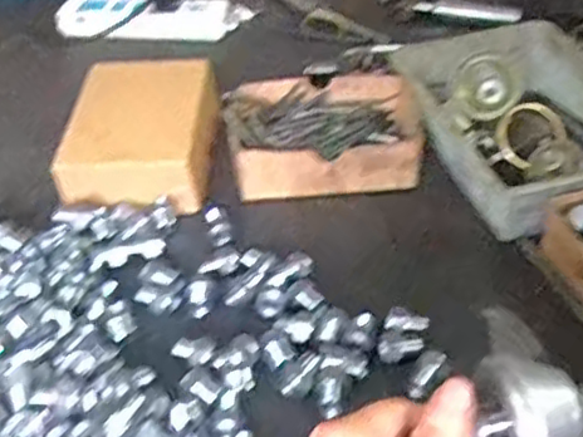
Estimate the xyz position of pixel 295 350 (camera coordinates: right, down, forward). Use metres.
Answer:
(0.003, 0.094, 0.561)

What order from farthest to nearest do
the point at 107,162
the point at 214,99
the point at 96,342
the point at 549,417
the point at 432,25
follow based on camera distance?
the point at 432,25, the point at 214,99, the point at 107,162, the point at 96,342, the point at 549,417

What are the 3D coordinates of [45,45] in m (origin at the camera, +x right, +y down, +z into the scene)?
(-0.300, -0.211, 0.982)

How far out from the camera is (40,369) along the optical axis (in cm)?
54.4

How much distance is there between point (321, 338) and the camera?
1.846 feet

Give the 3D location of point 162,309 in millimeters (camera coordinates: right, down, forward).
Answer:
(-98, 69, 609)

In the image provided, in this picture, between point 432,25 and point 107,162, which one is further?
point 432,25

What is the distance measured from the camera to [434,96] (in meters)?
0.771

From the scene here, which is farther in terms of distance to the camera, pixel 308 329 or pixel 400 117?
pixel 400 117

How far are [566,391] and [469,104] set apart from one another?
0.493 m

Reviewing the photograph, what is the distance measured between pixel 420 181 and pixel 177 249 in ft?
0.727

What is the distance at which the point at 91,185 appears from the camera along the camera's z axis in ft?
2.280

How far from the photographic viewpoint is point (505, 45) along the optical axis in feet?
2.576

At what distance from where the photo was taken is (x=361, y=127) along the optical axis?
75.6cm

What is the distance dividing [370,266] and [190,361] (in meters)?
0.222

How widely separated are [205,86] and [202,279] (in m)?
0.211

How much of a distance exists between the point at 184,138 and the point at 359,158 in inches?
6.13

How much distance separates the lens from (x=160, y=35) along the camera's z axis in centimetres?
98.4

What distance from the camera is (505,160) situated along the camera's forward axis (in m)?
0.679

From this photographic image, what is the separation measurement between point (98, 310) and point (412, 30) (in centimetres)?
58.6

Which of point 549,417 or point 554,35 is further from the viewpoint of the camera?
point 554,35

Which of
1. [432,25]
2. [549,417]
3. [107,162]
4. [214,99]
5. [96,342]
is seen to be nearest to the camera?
[549,417]

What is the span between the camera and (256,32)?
97.5cm
